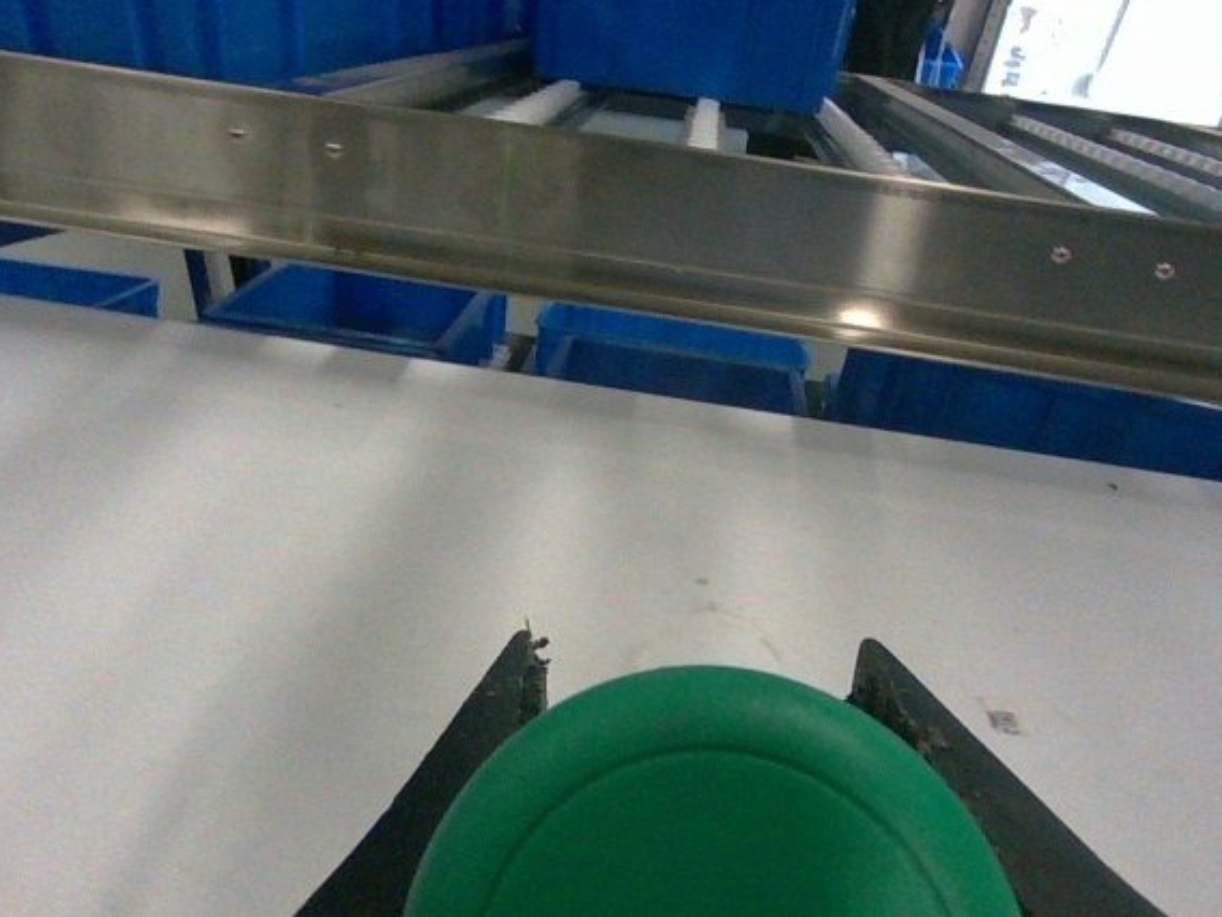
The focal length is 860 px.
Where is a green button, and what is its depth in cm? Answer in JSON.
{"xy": [717, 825], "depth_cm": 6.1}
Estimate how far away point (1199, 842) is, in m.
0.364
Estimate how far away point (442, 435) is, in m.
0.540
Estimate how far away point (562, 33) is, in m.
0.924
